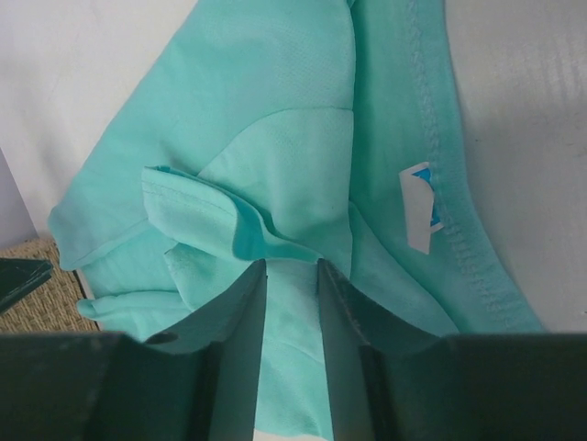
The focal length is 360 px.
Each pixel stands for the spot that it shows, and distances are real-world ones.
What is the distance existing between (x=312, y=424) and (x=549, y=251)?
0.180 metres

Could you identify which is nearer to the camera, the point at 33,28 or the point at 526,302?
the point at 526,302

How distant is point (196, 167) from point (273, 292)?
96 mm

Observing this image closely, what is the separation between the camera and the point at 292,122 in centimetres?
15.0

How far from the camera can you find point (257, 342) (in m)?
0.114

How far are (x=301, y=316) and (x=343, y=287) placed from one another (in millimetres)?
75

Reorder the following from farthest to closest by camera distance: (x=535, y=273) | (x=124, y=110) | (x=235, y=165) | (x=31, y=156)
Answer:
(x=31, y=156) > (x=124, y=110) > (x=235, y=165) > (x=535, y=273)

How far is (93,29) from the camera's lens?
29.4cm

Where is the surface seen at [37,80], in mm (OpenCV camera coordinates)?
(-288, -164, 420)

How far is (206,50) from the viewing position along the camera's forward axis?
18.8 cm

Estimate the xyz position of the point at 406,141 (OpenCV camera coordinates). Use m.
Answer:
(0.043, -0.031, 0.136)

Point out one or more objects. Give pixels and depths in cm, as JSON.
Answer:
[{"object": "collar label", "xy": [421, 207], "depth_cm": 12.8}]

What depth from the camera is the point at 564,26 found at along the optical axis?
0.320ft

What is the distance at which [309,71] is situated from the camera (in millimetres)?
144

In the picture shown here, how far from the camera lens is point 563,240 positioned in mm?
115

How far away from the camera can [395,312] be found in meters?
0.154

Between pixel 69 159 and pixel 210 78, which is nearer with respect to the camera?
pixel 210 78

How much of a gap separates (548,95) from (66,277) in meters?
0.638
